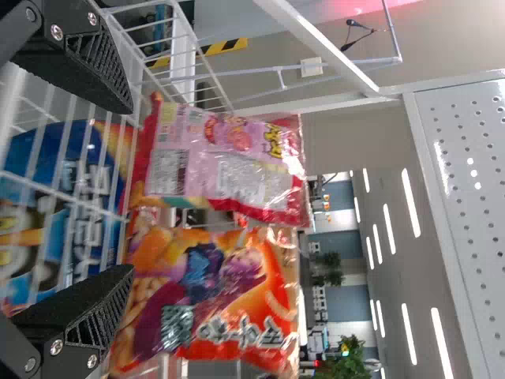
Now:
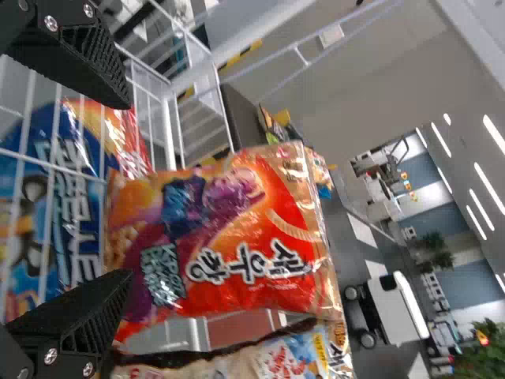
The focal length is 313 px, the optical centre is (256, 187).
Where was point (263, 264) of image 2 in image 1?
[256, 336]
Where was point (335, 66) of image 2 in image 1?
[307, 97]
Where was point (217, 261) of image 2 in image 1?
[222, 327]
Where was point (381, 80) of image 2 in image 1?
[340, 124]
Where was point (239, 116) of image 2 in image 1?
hidden
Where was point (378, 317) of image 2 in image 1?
hidden
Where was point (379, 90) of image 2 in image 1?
[335, 131]
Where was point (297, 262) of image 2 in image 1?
[278, 337]
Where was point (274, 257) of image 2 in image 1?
[265, 332]
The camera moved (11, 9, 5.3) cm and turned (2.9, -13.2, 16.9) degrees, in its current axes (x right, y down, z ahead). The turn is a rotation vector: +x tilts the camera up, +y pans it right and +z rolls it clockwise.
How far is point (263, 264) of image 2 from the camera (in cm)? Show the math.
In image 1: (256, 336)
Lens distortion: small
Without the rotation = (256, 336) rotated by (-2.9, 13.2, -16.9) degrees = (379, 345)
Parallax in x = 379 − 263 = 116 px
Pixels from centre = 379 − 256 = 123 px
Depth = (focal length × move right − pixels from centre × move ahead) ÷ parallax = (313 × 11 − 123 × 5.3) ÷ 116 = (3443 − 651.9) ÷ 116 = 2791.1 ÷ 116 = 24.1 cm
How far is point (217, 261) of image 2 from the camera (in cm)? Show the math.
In image 1: (222, 327)
Lens distortion: small
Without the rotation = (222, 327) rotated by (-2.9, 13.2, -16.9) degrees = (340, 342)
Parallax in x = 340 − 217 = 123 px
Pixels from centre = 340 − 256 = 84 px
Depth = (focal length × move right − pixels from centre × move ahead) ÷ parallax = (313 × 11 − 84 × 5.3) ÷ 123 = (3443 − 445.2) ÷ 123 = 2997.8 ÷ 123 = 24.4 cm
